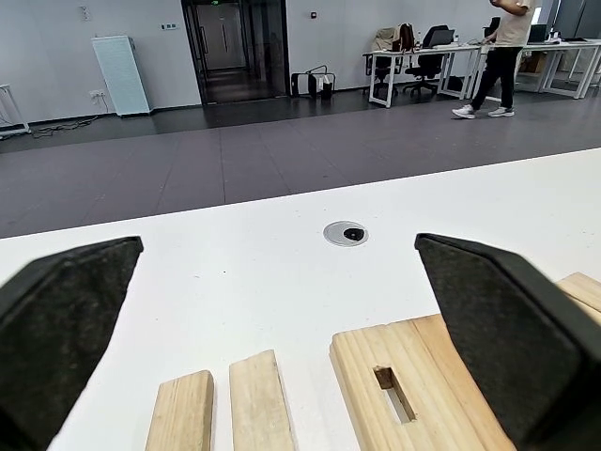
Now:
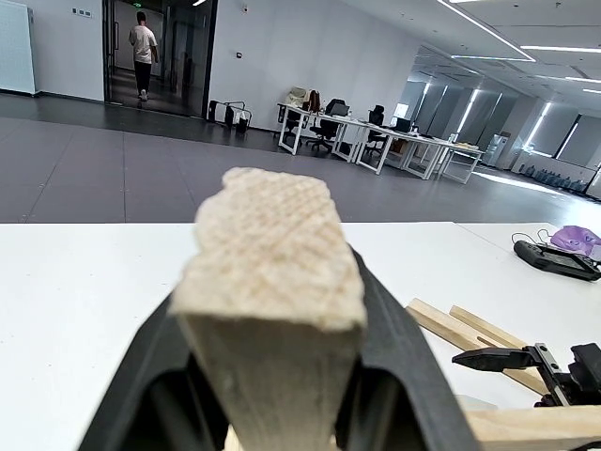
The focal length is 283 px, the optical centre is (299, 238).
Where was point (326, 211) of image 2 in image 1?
moved
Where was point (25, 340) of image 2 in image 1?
hidden
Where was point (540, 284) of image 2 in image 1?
out of view
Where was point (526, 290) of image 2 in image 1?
out of view
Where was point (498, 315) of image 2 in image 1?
out of view
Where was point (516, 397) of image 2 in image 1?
out of view
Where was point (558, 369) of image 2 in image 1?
out of view
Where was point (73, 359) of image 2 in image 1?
hidden
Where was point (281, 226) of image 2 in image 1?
moved
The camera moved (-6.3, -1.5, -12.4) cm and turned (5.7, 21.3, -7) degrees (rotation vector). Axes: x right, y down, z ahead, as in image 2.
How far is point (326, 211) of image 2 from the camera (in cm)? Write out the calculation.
Match in image 1: it moved, so can't triangulate
Estimated depth ≈ 6.9 cm
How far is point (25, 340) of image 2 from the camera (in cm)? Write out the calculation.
Match in image 1: hidden, so can't triangulate
Estimated depth ≈ 27.2 cm
